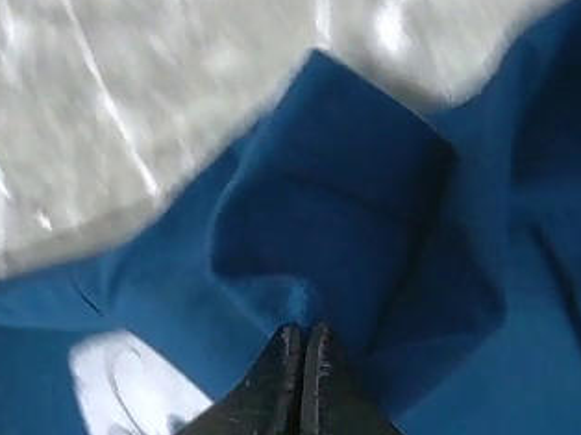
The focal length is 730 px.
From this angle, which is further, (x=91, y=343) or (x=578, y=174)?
(x=91, y=343)

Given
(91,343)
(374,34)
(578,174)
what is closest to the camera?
(578,174)

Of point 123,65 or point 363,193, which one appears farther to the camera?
point 123,65

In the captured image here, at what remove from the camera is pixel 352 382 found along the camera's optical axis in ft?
0.362

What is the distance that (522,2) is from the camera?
0.219 m

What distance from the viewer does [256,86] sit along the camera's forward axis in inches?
11.43

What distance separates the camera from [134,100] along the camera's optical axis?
0.336 meters

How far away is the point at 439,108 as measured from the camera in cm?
24.2

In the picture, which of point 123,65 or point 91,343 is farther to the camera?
point 91,343

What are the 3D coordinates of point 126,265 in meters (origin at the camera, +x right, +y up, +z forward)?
(-0.077, -0.023, 0.348)

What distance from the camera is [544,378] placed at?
9.29 inches

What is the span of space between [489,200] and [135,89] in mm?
180

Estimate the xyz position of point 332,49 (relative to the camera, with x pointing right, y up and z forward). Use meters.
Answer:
(0.015, 0.060, 0.265)

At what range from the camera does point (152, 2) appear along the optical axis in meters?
0.316

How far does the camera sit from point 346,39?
260 millimetres

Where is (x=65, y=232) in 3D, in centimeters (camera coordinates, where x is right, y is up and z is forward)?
(-11.8, -0.8, 38.9)

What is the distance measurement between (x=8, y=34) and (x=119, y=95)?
89mm

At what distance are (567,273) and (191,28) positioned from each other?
0.178m

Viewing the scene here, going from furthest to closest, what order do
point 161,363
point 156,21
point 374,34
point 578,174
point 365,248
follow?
1. point 161,363
2. point 156,21
3. point 374,34
4. point 578,174
5. point 365,248

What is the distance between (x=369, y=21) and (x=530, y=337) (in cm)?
12.1

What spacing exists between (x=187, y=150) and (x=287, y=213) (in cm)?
14.1

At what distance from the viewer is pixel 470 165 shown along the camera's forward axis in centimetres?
22.8

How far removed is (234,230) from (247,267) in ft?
0.034
